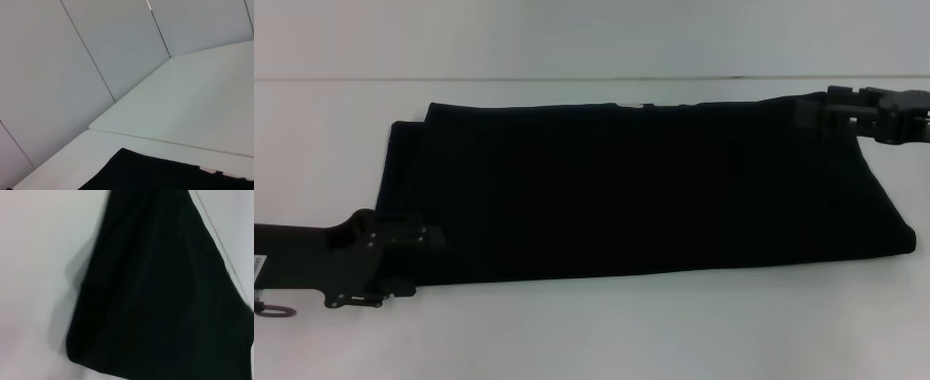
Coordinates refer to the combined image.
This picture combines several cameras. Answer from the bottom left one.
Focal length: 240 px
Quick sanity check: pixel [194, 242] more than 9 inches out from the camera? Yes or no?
yes
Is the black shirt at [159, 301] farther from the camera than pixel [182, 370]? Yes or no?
no
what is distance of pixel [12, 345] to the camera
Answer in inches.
5.6 inches
